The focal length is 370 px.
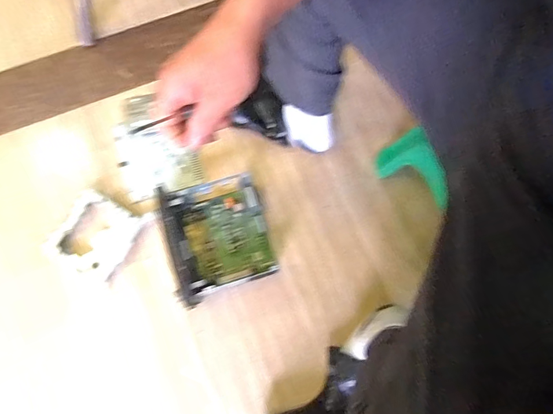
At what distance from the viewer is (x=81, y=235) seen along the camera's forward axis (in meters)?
0.702

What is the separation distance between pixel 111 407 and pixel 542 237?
0.747m

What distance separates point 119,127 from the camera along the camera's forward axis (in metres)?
0.766

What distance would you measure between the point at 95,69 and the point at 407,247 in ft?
2.506

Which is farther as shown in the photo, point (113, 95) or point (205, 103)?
point (113, 95)

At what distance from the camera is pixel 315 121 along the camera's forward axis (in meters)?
0.714

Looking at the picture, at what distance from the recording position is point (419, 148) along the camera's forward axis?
25.71 inches

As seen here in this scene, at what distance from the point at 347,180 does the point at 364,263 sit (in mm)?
175

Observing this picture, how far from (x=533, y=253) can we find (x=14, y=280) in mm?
861

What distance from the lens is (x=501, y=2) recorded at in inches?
15.92

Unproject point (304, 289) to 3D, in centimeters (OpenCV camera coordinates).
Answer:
(5.4, 15.7, 69.8)

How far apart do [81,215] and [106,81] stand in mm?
313

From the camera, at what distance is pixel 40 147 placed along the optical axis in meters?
0.743

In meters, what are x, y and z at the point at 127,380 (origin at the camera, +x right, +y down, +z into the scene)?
(-0.283, 0.330, 0.688)

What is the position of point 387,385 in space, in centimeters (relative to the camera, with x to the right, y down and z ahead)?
(9.4, 15.2, 31.5)

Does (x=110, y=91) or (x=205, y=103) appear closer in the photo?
(x=205, y=103)

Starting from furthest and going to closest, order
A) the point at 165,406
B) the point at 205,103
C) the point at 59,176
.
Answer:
the point at 59,176, the point at 165,406, the point at 205,103

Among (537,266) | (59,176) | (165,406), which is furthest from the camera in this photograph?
(59,176)

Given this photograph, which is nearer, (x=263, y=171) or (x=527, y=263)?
(x=527, y=263)

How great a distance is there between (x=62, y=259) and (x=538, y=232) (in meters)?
0.741

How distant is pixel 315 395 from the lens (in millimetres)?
645

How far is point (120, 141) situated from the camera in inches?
29.89

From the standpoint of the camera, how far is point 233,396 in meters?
0.652
